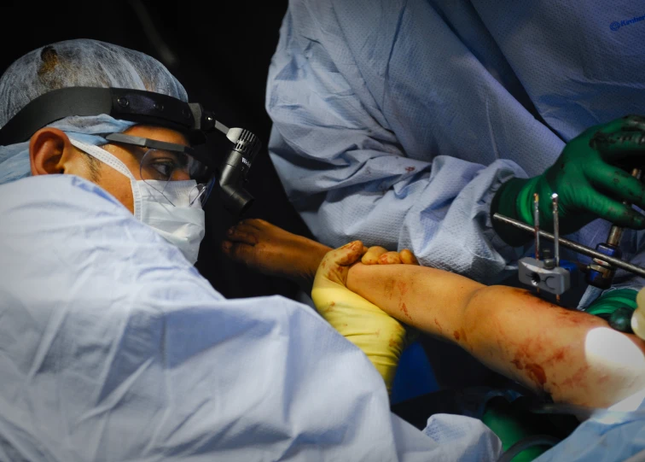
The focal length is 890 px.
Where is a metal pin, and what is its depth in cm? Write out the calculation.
Position in the image: (555, 235)
Edge pixels: (554, 192), (558, 304)
Size in pixels = √((558 - 554)² + (304 - 192)²) = 112 px
Physical size ≈ 11.0 cm
Depth = focal length · physical size / size in pixels = 890 · 11.0 / 112 = 87.4 cm
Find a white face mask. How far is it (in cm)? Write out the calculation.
Position in the image: (161, 205)
Edge pixels: (71, 138), (200, 241)
Size in pixels = √((200 - 71)² + (241 - 138)²) = 165 px
Physical size ≈ 19.2 cm
Depth = focal length · physical size / size in pixels = 890 · 19.2 / 165 = 103.6 cm
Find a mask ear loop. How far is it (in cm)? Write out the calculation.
Position in the image: (115, 166)
Edge pixels: (72, 138), (141, 202)
Size in pixels = √((141 - 72)² + (202 - 138)²) = 94 px
Physical size ≈ 10.7 cm
Depth = focal length · physical size / size in pixels = 890 · 10.7 / 94 = 101.3 cm
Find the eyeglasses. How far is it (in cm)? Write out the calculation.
Position in the image: (171, 165)
Edge pixels: (107, 134), (212, 186)
Size in pixels = √((212 - 107)² + (186 - 134)²) = 117 px
Physical size ≈ 13.8 cm
Depth = focal length · physical size / size in pixels = 890 · 13.8 / 117 = 105.0 cm
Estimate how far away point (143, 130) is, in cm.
104.1
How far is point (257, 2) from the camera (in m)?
1.321
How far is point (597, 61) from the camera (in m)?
1.043
